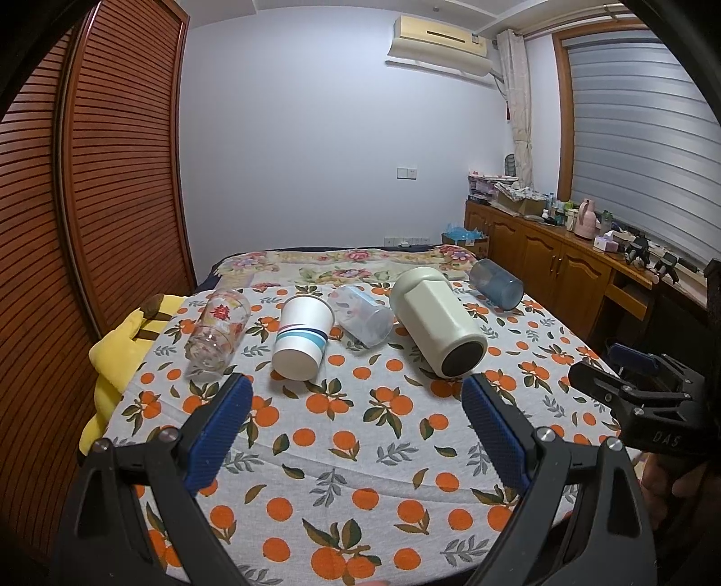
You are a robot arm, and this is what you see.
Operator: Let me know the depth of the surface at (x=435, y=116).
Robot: 73.1 in
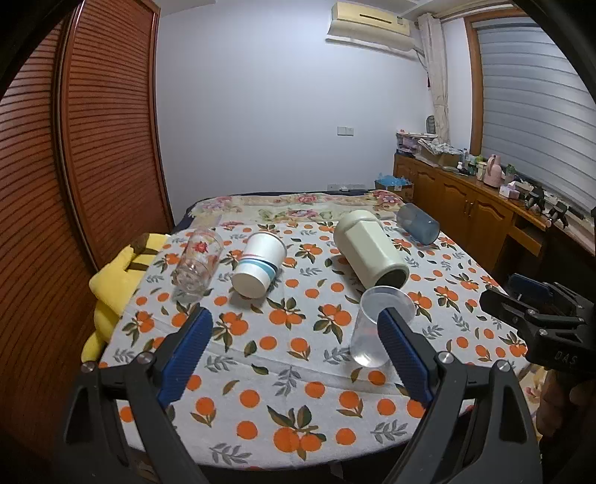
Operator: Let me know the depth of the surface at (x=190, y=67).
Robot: 57.2 in
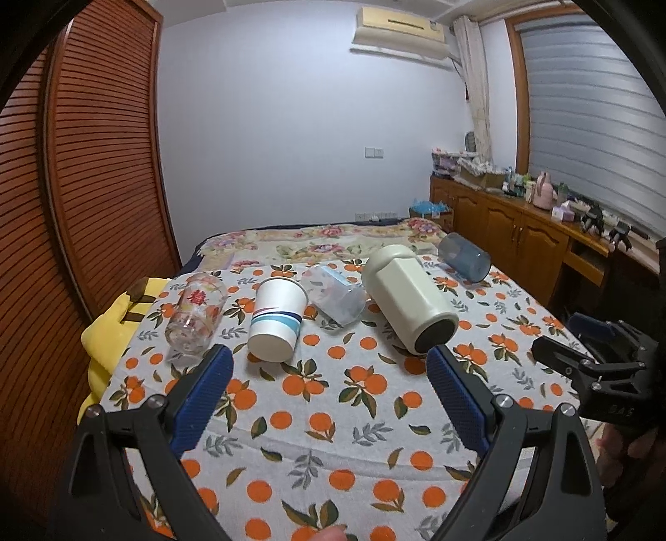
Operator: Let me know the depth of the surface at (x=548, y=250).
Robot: 40.8 in
